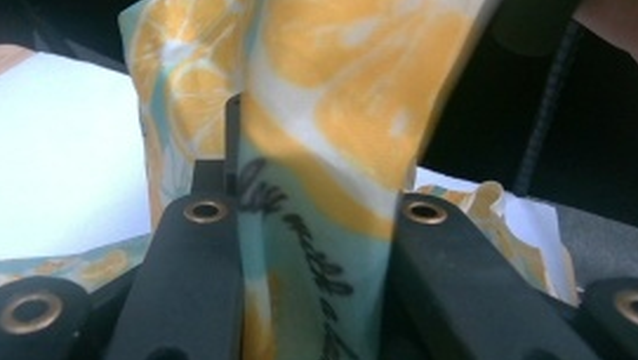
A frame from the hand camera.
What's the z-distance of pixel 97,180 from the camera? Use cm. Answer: Around 37.1 centimetres.
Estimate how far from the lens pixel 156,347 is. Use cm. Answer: 5.2 centimetres, roughly.
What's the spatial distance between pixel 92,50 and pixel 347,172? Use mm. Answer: Roughly 1505 millimetres in a straight line.
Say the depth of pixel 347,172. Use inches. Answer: Roughly 2.9 inches from the viewpoint.
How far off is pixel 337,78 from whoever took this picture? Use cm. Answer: About 7.3 centimetres.
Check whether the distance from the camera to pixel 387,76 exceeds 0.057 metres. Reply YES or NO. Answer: YES
